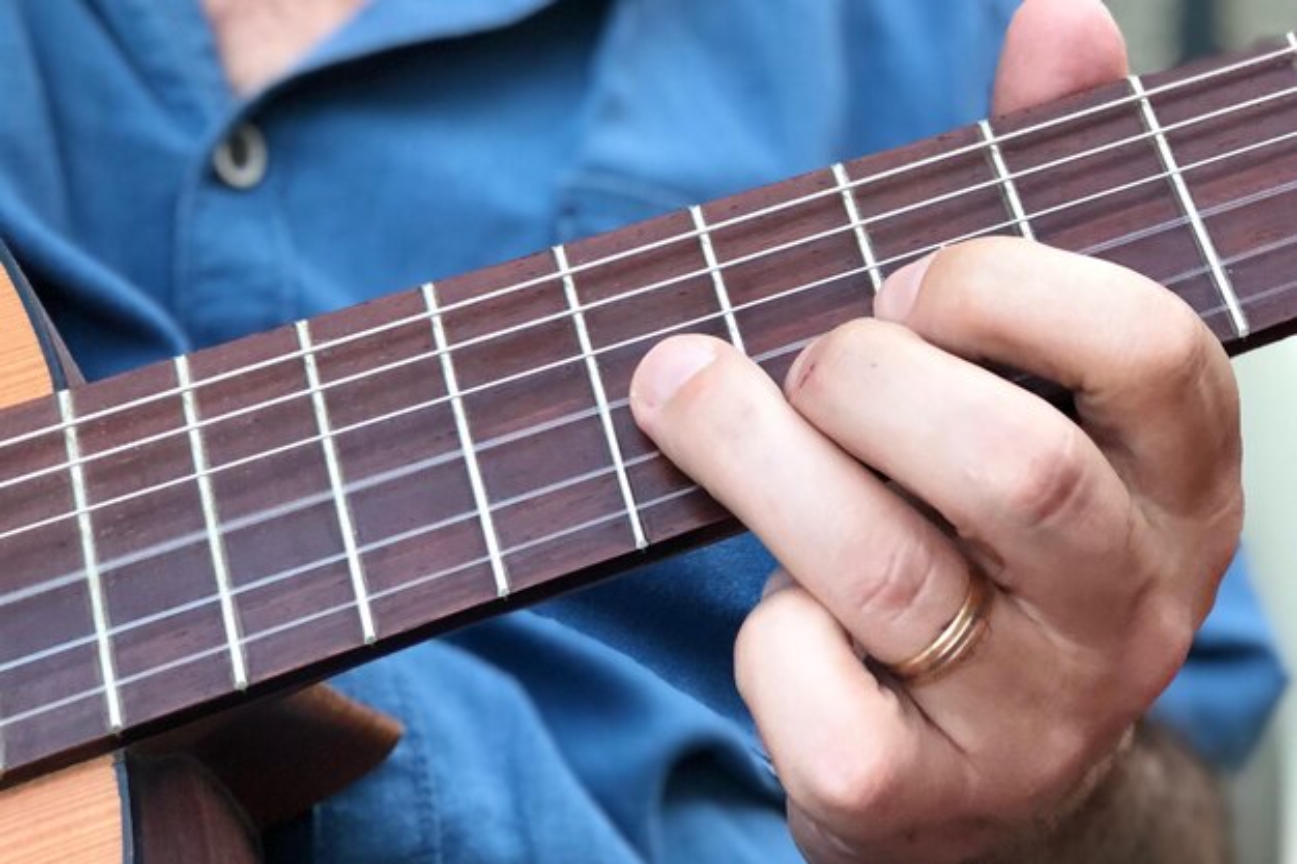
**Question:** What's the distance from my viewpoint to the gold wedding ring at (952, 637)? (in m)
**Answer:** Approx. 0.399 meters

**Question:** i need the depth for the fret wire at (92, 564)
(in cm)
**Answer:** Approx. 41.0 centimeters

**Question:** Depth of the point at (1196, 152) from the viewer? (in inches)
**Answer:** Approx. 16.6 inches

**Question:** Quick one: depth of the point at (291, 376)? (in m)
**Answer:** Approx. 0.419 meters

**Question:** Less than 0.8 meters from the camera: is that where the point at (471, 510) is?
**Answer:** Yep

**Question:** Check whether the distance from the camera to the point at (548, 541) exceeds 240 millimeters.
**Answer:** Yep

